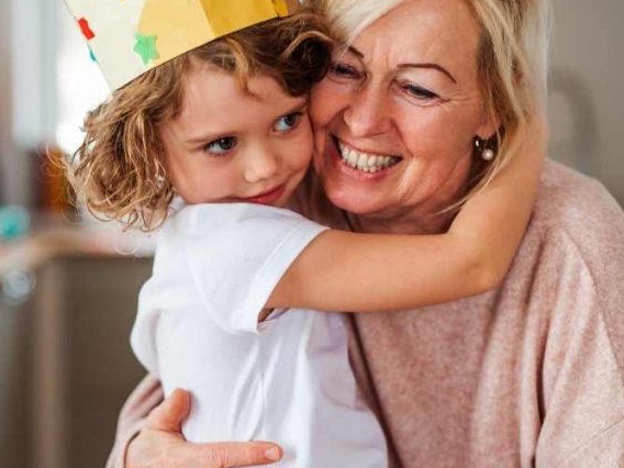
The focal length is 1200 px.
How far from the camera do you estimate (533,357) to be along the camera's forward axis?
4.43 feet

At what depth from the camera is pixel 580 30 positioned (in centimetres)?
512

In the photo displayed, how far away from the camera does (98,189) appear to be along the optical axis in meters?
1.30

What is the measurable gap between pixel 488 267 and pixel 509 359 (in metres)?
0.17

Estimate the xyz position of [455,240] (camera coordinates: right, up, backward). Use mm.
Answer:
(147, -6, -1247)

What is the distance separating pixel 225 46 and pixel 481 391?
500mm

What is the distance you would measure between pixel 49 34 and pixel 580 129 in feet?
8.01

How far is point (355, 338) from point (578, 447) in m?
0.29

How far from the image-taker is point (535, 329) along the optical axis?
53.1 inches

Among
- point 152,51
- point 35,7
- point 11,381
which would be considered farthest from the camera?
point 35,7

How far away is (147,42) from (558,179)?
1.68 feet

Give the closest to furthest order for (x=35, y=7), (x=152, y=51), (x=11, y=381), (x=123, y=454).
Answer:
(x=152, y=51), (x=123, y=454), (x=11, y=381), (x=35, y=7)

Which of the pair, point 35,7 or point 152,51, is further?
point 35,7

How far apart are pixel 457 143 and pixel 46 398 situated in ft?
11.9

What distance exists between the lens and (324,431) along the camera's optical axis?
1.25 metres

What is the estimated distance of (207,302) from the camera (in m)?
1.21

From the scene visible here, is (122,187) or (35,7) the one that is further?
(35,7)

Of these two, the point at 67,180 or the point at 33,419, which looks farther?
the point at 33,419

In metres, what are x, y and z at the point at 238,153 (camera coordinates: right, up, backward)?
(-0.08, 0.08, -1.25)

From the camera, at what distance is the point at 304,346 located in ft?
4.15

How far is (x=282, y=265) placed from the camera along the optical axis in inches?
46.9

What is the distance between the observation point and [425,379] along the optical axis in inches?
55.9

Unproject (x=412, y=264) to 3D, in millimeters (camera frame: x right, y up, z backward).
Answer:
(101, -30, -1219)
